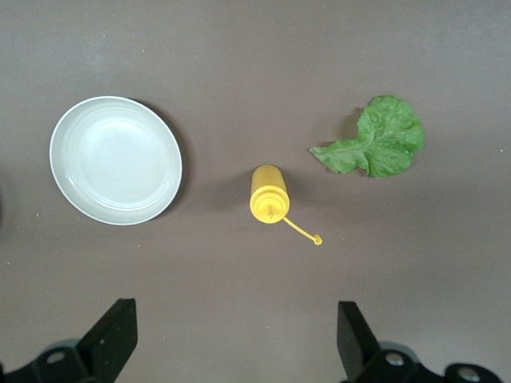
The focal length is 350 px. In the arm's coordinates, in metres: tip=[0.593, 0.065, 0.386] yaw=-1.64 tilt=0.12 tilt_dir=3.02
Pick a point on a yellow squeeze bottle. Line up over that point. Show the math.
Yellow squeeze bottle: at (269, 195)
Where the gripper would land: (254, 164)
Offset right in the picture ≈ 0.021 m
Offset up in the picture ≈ -0.011 m
Picture right, in the arm's axes = (cos(yaw), sin(yaw)) = (cos(-1.64), sin(-1.64)) = (-0.069, -0.998)
Picture up, in the arm's axes = (-sin(yaw), cos(yaw)) = (0.998, -0.069)
Move = offset right · picture right + offset up · picture up = 0.021 · (-0.069, -0.998) + (-0.011) · (0.998, -0.069) = (-0.012, -0.020) m
New position = tip + move = (0.593, 0.065) + (-0.012, -0.020) = (0.581, 0.045) m
Distance to move = √((-0.012)² + (-0.020)²) = 0.023 m
Lined up to begin with (within 0.02 m)? 0.023 ≥ 0.02, so no
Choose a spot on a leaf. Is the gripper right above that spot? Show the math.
Leaf: at (386, 146)
Where the gripper would land: (254, 164)
Offset right in the picture ≈ 0.201 m
Offset up in the picture ≈ 0.028 m
Picture right, in the arm's axes = (cos(yaw), sin(yaw)) = (cos(-1.64), sin(-1.64)) = (-0.069, -0.998)
Picture up, in the arm's axes = (-sin(yaw), cos(yaw)) = (0.998, -0.069)
Move = offset right · picture right + offset up · picture up = 0.201 · (-0.069, -0.998) + 0.028 · (0.998, -0.069) = (0.014, -0.203) m
New position = tip + move = (0.593, 0.065) + (0.014, -0.203) = (0.607, -0.138) m
Distance to move = √(0.014² + (-0.203)²) = 0.203 m
Lined up (within 0.02 m)? 0.203 ≥ 0.02, so no
